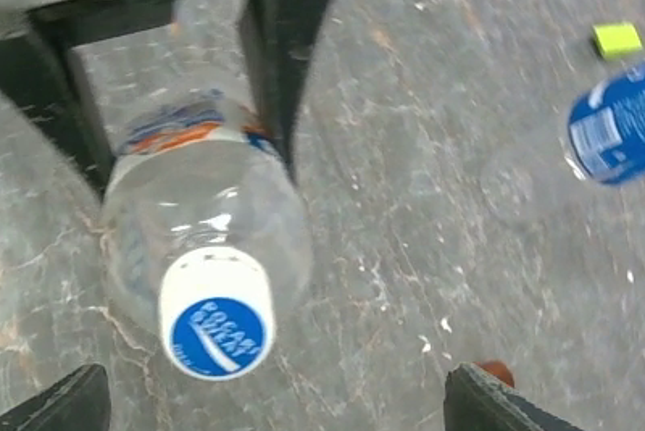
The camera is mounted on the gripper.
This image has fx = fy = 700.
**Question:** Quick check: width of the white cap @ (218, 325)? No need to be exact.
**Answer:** around 3 centimetres

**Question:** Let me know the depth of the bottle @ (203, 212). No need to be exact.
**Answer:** around 20 centimetres

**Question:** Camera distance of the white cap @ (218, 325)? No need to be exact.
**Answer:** around 18 centimetres

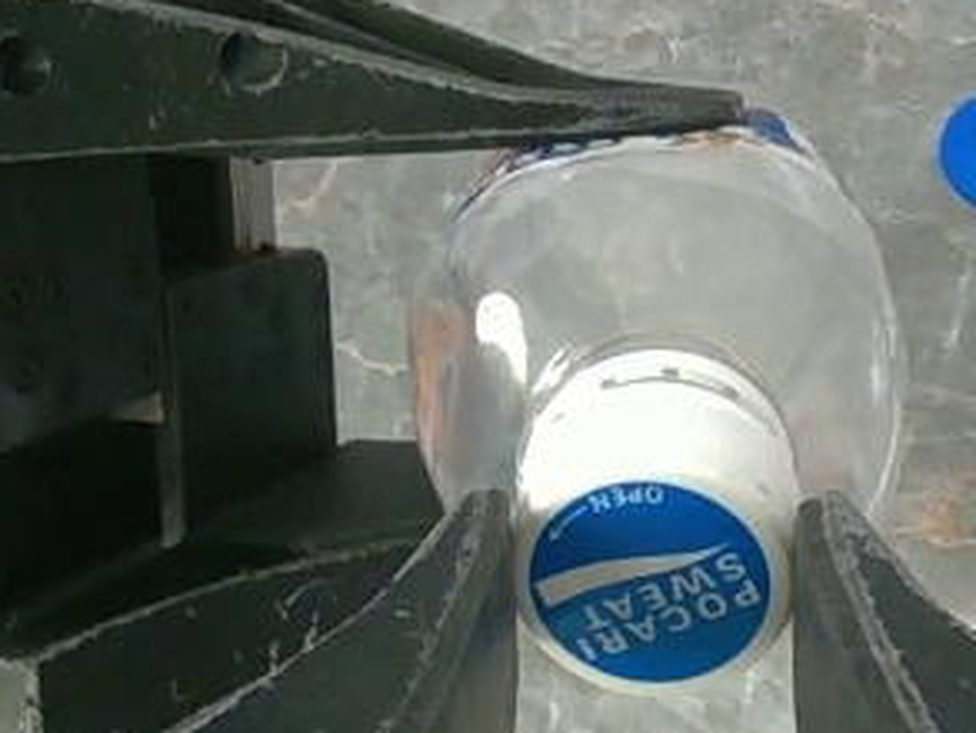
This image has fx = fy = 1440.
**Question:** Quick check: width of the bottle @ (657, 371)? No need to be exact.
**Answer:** around 6 centimetres

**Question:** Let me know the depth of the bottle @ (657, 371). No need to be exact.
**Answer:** around 16 centimetres

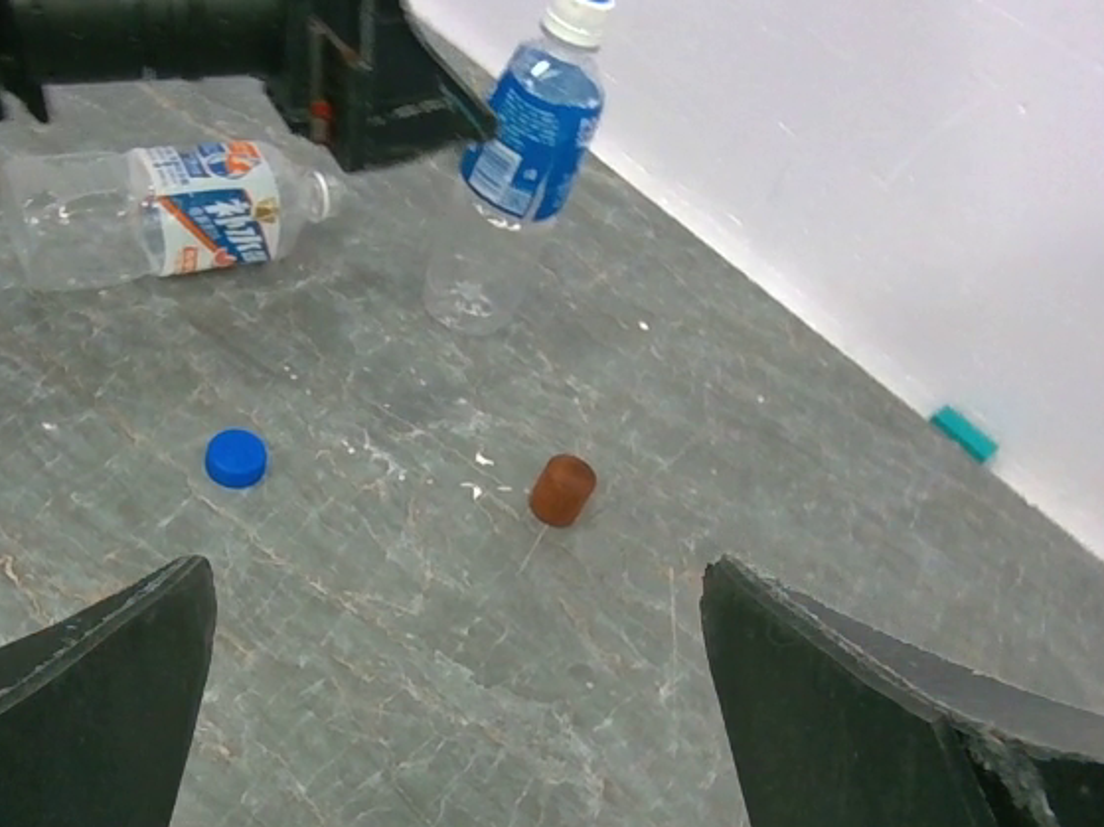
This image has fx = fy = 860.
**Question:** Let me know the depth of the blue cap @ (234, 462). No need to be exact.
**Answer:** around 42 centimetres

